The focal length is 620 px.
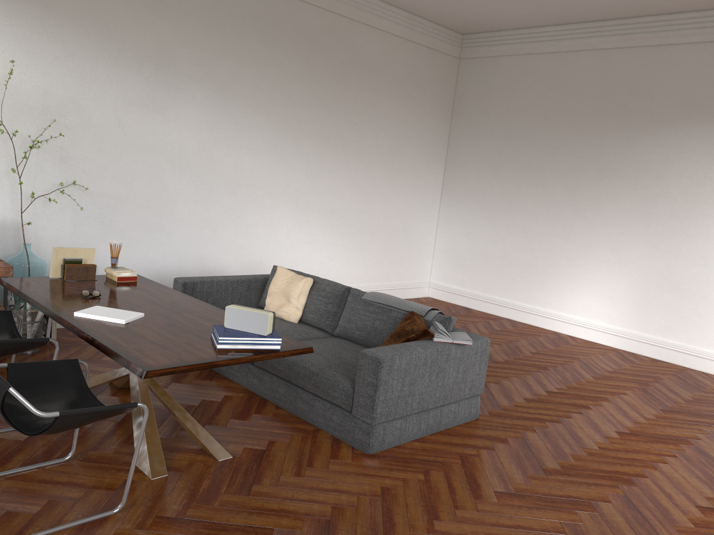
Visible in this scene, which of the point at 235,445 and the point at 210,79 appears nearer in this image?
the point at 235,445

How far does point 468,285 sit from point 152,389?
20.4 ft

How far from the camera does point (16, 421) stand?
2872 millimetres

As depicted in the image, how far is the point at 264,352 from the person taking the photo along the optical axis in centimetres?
329

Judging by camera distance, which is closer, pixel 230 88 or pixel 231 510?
pixel 231 510

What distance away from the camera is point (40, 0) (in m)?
5.27

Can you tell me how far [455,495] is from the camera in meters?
3.53

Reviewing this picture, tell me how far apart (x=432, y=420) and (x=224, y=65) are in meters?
4.42

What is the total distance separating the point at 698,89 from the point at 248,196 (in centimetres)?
525

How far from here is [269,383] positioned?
464cm

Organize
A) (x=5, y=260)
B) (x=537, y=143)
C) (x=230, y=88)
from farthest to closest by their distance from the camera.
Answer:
(x=537, y=143), (x=230, y=88), (x=5, y=260)

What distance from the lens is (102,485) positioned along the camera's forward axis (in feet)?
10.6

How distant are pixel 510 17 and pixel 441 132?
74.8 inches

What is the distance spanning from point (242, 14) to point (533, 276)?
16.3 ft

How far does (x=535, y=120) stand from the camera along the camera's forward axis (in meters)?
8.42

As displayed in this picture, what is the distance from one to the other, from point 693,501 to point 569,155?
5286 millimetres

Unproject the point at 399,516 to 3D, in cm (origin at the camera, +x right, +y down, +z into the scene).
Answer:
(22, 124, 324)

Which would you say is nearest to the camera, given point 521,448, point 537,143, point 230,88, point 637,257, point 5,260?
point 521,448

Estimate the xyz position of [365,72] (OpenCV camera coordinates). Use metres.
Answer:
(0.11, -2.70, 8.01)

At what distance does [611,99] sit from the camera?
7685 millimetres

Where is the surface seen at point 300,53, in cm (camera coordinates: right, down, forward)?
(-66, -267, 725)

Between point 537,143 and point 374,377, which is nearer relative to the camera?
point 374,377

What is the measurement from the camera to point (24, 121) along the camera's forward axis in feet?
17.6
